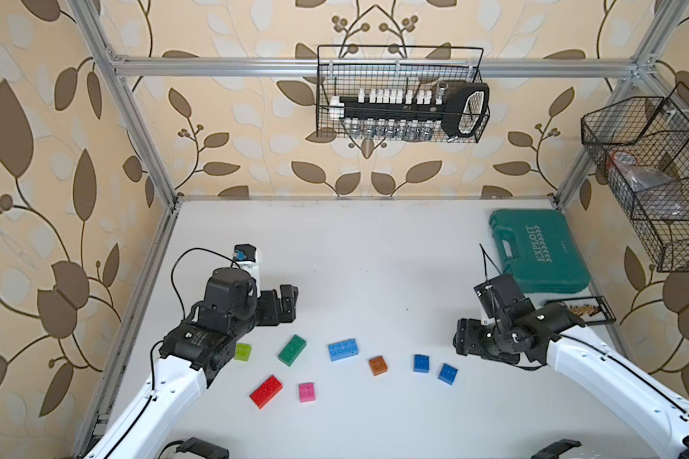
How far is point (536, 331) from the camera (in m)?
0.573
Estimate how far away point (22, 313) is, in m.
0.710
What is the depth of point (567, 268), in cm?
101.9
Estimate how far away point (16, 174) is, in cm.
69.5
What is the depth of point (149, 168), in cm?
116.0
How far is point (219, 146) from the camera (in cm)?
112.8
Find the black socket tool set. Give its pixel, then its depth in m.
(450, 110), 0.849 m
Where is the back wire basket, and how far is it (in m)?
(342, 71), 0.924 m
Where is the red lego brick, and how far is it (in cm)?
(269, 389), 86.1 cm
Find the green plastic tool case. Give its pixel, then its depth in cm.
(539, 252), 103.3 cm
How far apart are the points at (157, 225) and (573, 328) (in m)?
1.104
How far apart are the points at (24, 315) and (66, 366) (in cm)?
16.4
